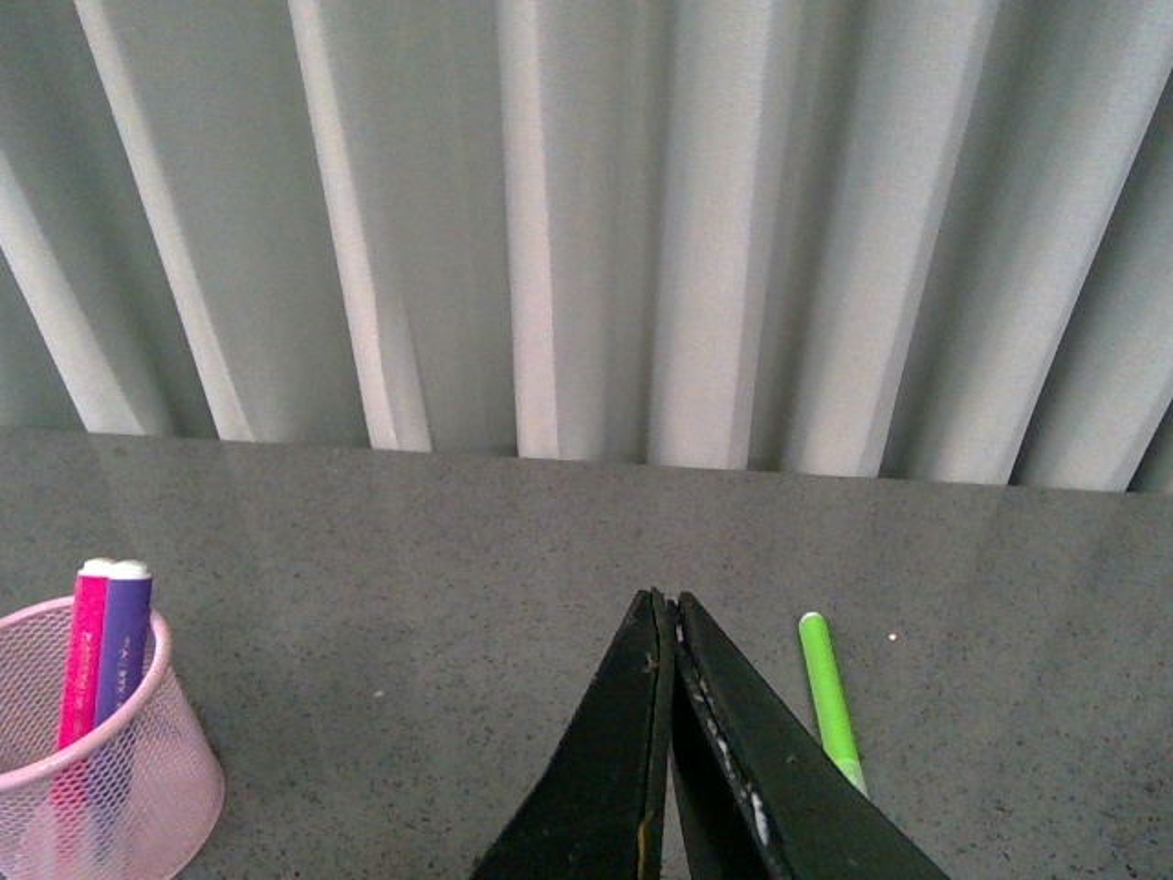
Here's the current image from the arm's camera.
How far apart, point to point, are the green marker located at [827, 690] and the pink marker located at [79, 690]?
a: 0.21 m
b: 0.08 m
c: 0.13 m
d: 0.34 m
d

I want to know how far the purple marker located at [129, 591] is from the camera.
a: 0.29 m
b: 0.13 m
a

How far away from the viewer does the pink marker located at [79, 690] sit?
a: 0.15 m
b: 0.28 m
b

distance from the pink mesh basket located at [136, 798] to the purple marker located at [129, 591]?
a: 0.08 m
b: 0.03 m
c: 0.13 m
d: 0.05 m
a

